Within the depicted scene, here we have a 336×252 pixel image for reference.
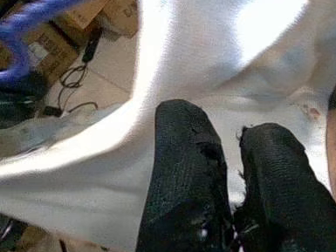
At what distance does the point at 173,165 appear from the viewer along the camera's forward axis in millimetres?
69

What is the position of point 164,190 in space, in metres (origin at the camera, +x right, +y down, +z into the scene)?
(0.000, 0.012, 0.065)

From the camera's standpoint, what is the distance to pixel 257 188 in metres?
0.068

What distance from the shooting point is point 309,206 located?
0.202ft

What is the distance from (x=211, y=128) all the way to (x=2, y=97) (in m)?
0.124

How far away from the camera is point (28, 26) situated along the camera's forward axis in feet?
0.395

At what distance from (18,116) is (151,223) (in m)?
0.138

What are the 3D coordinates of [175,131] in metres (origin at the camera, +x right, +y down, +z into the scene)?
(0.002, 0.001, 0.079)

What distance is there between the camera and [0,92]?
6.88 inches

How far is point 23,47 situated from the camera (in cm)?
14.0

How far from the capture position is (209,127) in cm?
8.8

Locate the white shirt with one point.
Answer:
[211, 6]

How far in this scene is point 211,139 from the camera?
0.258ft

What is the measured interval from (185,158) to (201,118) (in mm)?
21
